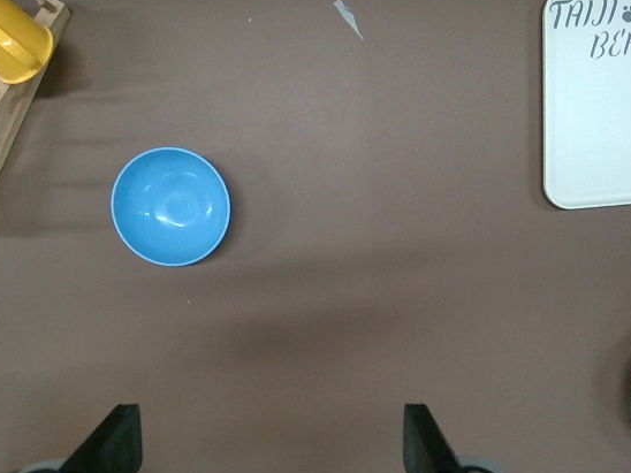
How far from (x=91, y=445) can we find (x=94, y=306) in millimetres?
496

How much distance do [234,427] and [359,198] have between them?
1.137 feet

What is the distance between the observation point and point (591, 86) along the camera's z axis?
1.809 ft

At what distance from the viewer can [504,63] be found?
54.3 cm

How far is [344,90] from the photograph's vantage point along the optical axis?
539 mm

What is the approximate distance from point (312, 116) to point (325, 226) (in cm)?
13.4

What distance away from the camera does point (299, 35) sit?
0.53m

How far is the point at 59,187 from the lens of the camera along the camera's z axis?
54.0 centimetres

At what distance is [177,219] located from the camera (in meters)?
0.54

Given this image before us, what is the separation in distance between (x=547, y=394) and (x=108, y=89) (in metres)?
0.69

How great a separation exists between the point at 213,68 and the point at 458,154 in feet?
1.03

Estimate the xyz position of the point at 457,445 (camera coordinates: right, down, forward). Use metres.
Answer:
(0.194, 0.286, 0.604)

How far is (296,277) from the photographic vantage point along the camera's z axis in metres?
0.57

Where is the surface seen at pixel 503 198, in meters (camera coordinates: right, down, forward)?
(0.235, -0.047, 0.564)

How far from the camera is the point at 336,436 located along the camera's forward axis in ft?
1.96

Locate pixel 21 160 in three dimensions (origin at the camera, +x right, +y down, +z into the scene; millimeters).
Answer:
(-361, -93, 534)

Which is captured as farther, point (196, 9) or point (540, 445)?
point (540, 445)

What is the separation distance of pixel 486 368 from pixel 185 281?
1.344ft

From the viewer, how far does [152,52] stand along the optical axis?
1.721 ft

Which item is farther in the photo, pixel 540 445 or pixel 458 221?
pixel 540 445

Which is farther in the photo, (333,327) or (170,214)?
(333,327)
